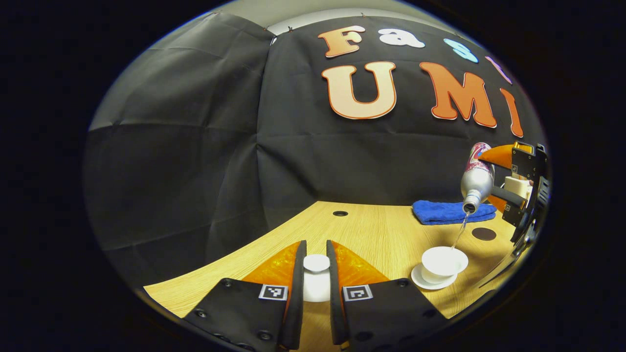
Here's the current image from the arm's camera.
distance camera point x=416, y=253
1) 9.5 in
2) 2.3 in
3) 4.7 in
1
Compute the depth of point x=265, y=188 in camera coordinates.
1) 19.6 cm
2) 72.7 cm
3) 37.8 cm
2
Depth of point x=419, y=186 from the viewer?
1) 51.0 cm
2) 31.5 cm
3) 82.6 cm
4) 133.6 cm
1
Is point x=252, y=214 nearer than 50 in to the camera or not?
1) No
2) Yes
2
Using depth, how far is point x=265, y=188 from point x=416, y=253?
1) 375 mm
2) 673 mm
2
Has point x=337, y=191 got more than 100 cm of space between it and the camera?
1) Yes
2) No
2
